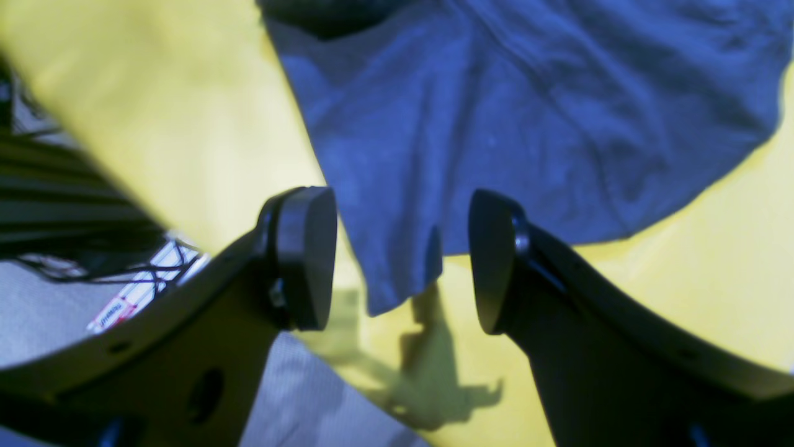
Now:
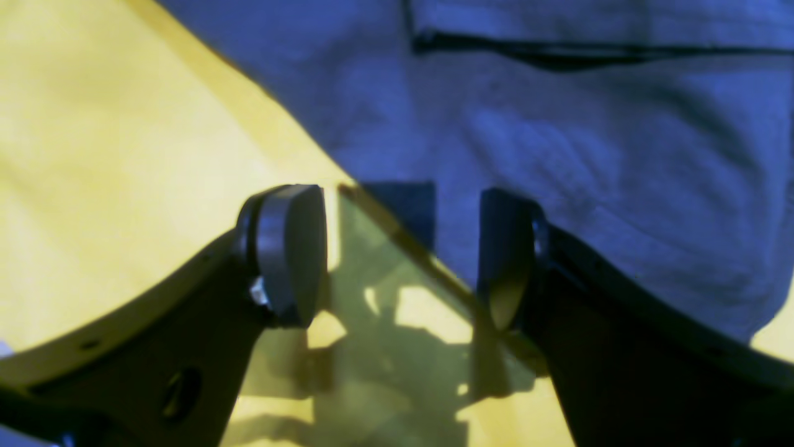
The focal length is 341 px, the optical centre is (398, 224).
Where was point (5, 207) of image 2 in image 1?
[261, 139]
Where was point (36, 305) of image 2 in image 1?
hidden
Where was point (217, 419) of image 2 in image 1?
on the gripper
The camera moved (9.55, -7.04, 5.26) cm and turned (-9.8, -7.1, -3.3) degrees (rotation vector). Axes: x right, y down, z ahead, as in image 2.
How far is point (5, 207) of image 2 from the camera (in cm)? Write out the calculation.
In image 1: (261, 139)
Lens distortion: too large to triangulate
Depth ≈ 11.9 cm
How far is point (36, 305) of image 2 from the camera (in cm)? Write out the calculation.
In image 1: hidden, so can't triangulate
Depth ≈ 13.0 cm
